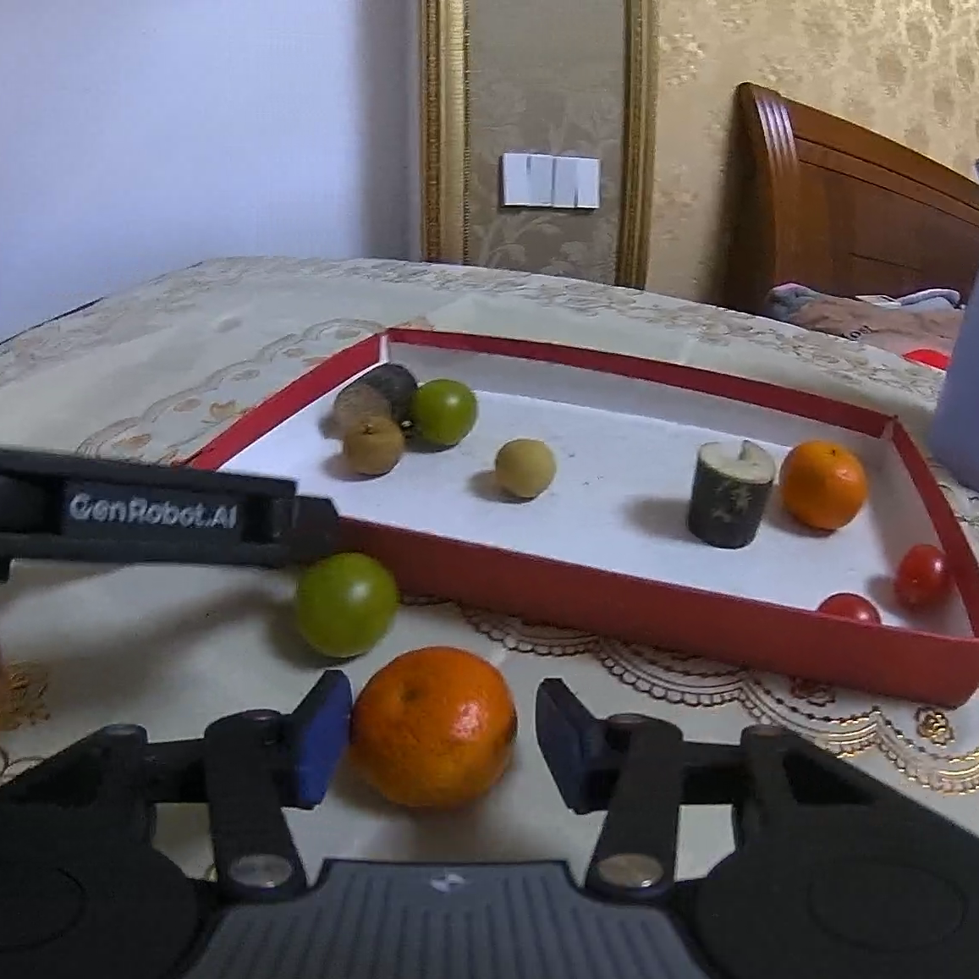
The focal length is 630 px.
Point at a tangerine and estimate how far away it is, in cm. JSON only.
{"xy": [434, 726], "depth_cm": 11.9}
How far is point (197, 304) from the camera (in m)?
0.59
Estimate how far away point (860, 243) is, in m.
1.04
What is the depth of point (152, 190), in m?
0.82
